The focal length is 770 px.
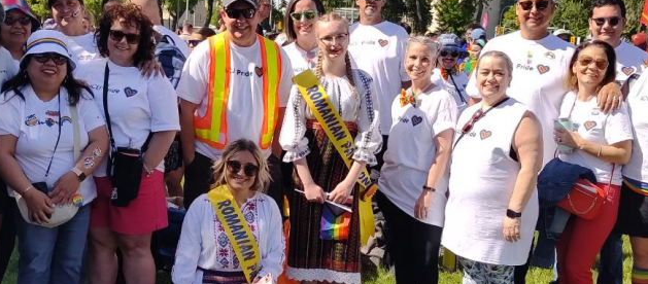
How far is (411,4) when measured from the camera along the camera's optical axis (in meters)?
50.4

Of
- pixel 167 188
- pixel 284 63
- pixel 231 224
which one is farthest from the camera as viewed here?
pixel 167 188

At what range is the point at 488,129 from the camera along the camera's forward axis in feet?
14.0

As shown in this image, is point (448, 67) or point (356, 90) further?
point (448, 67)

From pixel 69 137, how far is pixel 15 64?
0.61 meters

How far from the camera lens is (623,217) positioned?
4.56m

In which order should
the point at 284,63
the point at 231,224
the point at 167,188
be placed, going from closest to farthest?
1. the point at 231,224
2. the point at 284,63
3. the point at 167,188

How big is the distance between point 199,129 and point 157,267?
4.30 ft

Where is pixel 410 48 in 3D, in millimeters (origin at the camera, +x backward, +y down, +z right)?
(-4668, -558, 517)

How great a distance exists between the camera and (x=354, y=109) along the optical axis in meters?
4.54

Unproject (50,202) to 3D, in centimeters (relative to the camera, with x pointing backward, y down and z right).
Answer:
(-392, 31, -141)

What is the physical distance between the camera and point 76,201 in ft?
13.3

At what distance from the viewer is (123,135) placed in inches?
170

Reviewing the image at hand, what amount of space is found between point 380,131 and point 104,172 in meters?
1.70

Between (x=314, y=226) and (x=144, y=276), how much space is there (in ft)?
3.46

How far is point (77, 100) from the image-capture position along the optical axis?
409 centimetres

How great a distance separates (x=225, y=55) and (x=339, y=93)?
74 cm

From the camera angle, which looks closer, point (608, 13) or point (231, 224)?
point (231, 224)

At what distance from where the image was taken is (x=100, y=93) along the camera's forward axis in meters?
4.28

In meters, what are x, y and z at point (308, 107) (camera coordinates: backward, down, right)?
(-4.48, -0.20, -0.09)

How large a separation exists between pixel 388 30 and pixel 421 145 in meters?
1.34

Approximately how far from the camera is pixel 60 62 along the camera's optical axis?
3.98 meters

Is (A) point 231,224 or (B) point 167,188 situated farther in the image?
(B) point 167,188
